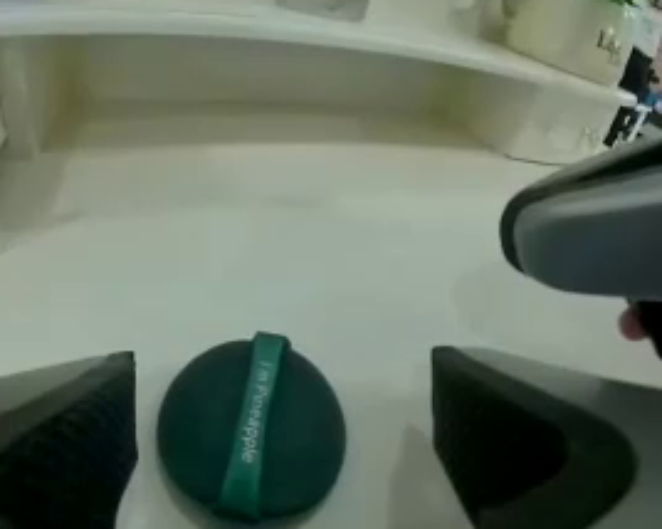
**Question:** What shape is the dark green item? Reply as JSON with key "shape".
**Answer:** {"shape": "round"}

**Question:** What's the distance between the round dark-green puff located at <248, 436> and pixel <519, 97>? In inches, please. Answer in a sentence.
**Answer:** That's roughly 13.7 inches.

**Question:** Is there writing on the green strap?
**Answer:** Yes, in light lettering.

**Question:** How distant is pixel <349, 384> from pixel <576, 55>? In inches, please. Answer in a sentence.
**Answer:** I'd say 13.7 inches.

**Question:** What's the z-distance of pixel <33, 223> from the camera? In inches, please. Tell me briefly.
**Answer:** Somewhere near 5.7 inches.

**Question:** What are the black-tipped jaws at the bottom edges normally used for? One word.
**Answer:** Gripping

